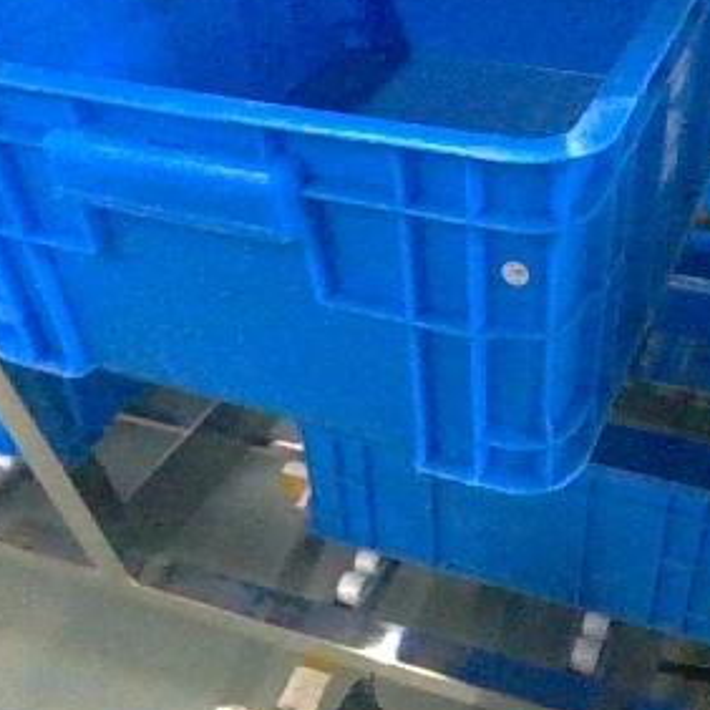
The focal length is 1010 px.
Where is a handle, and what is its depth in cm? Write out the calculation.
Position in the image: (127, 177)
Endpoints: (172, 223), (182, 153)
Apparent span = √((182 − 172)² + (223 − 153)²) = 71 px
Actual span ≈ 2.7 cm
Depth = focal length × actual span ÷ apparent span = 1010 × 2.7 ÷ 71 = 38.4 cm
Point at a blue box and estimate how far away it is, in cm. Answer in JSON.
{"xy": [356, 157], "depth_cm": 35.0}
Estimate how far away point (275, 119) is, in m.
0.348
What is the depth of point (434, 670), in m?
0.889
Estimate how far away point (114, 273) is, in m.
0.445
